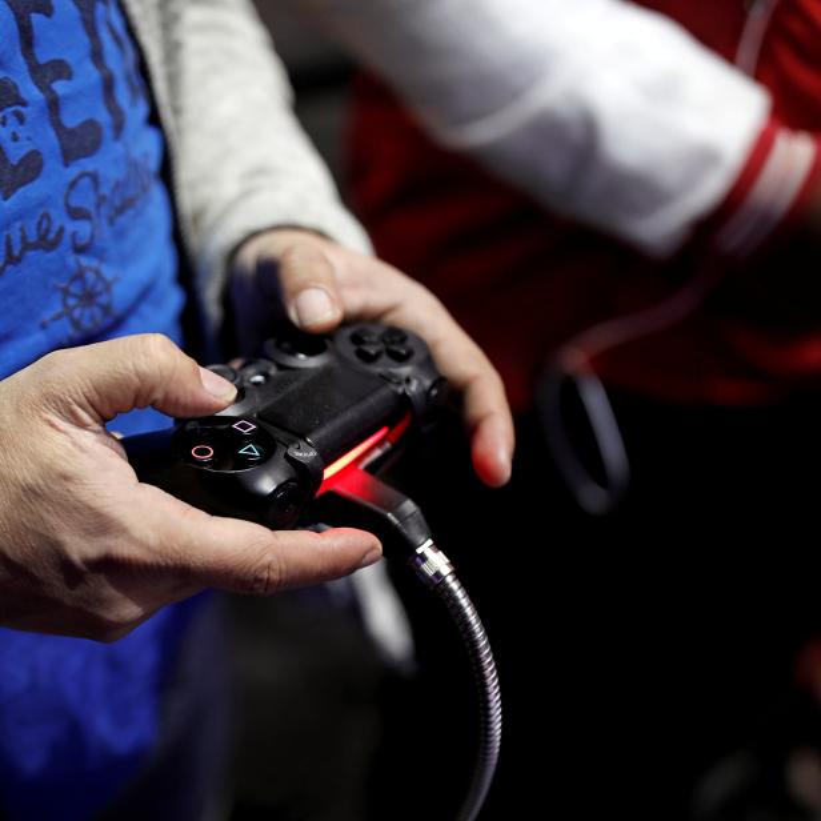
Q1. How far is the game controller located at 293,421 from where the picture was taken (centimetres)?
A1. About 52.2 centimetres

